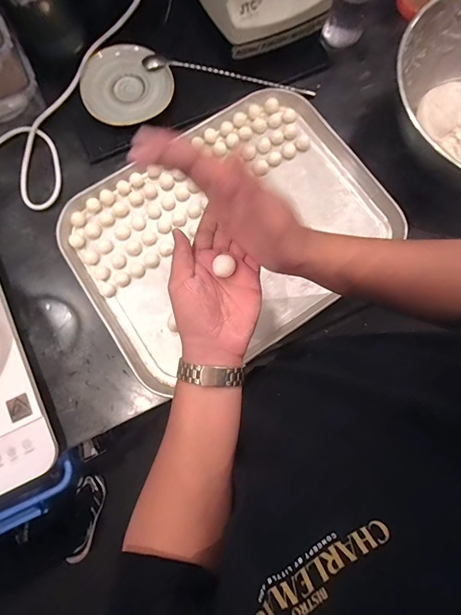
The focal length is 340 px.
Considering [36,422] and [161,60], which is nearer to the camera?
[36,422]

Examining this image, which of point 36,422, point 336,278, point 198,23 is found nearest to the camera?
point 336,278

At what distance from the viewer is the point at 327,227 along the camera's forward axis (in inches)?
21.41

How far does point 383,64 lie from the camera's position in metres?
0.631

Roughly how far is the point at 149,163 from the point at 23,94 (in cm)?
20.5

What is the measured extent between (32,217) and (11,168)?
9.4cm

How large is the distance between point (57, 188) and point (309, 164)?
0.411m

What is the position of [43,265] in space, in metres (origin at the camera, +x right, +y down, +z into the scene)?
(-0.294, -0.067, 0.536)

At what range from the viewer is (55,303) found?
52.7 centimetres

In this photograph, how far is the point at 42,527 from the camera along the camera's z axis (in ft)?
4.061

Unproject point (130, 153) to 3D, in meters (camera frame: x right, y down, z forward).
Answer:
(-0.165, -0.252, 0.559)

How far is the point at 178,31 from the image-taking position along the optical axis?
0.577 metres

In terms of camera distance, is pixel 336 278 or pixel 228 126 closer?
pixel 336 278

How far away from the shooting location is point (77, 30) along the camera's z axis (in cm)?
54.8

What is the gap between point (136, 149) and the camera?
22.04 inches

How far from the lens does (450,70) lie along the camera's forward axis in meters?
0.558

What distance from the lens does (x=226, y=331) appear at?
32.3cm

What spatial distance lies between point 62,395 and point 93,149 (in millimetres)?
396

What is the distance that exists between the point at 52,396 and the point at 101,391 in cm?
7.0

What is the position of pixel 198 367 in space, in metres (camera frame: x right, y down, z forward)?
(-0.030, 0.057, 0.320)

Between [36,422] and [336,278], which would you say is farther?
[36,422]

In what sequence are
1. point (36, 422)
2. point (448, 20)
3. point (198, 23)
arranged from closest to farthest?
point (36, 422), point (448, 20), point (198, 23)

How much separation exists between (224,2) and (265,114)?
6.21 inches
